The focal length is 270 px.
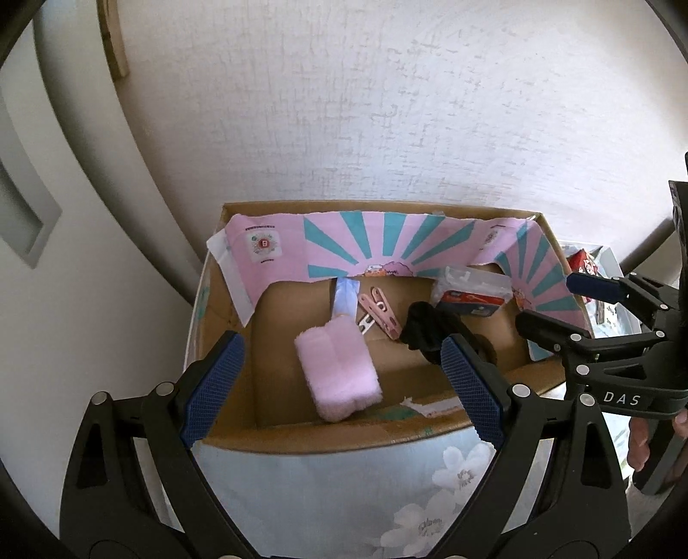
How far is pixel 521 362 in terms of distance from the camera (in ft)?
0.817

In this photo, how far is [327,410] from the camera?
18.6cm

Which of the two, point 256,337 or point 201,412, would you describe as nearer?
point 201,412

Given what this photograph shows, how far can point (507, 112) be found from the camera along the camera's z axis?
150 millimetres

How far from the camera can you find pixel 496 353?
25.8cm

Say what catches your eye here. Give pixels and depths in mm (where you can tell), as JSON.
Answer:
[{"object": "red carton", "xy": [585, 267]}, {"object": "open cardboard box", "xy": [331, 439]}, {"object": "folded pink towel", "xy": [338, 376], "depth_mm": 193}, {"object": "clear plastic case", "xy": [473, 290]}, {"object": "white textured wall", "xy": [387, 108]}]

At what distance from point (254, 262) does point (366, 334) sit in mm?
132

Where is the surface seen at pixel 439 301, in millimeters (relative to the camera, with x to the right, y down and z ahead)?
(99, 27, 260)

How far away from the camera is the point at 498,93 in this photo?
0.449 feet

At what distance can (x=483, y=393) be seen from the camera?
72 mm

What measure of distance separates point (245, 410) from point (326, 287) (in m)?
0.155

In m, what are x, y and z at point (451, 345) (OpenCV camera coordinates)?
(0.044, 0.028, 0.098)

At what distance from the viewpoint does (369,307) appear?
273 millimetres

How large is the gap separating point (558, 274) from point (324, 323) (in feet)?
0.828

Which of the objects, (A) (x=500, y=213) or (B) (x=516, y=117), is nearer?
(B) (x=516, y=117)

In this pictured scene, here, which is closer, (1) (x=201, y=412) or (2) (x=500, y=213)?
(1) (x=201, y=412)

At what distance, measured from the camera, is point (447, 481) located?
193 mm

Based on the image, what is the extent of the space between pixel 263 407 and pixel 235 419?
1.82 inches
